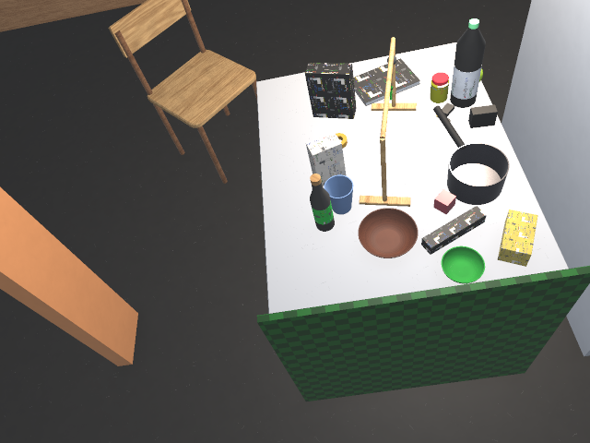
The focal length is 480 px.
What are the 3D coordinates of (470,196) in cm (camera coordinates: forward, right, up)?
(143.9, 52.5, 7.6)

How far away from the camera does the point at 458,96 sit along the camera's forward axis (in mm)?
1666

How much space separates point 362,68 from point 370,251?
0.851 metres

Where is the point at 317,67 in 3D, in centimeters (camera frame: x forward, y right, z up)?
(164.0, 7.7, 52.3)

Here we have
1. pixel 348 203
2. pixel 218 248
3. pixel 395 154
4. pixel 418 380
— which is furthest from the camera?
pixel 218 248

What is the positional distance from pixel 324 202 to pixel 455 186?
406 mm

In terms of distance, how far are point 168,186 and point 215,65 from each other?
71.5 cm

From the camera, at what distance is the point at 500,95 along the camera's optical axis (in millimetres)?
2669

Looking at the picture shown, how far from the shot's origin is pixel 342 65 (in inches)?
63.91

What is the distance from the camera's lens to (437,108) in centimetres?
155.0

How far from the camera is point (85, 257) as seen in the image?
2542 mm

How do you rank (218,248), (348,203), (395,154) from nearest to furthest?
(348,203)
(395,154)
(218,248)

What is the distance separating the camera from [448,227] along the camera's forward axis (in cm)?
139.8

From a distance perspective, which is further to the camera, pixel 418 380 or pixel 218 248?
pixel 218 248

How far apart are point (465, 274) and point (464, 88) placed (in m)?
0.668

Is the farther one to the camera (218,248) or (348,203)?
(218,248)

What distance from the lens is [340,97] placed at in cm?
168.7

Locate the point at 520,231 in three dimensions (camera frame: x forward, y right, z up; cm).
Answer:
(132.2, 61.9, -2.7)

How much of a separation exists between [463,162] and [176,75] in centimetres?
162.2

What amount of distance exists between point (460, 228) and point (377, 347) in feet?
1.448

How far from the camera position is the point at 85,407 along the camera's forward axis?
208.1 centimetres

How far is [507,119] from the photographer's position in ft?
7.282
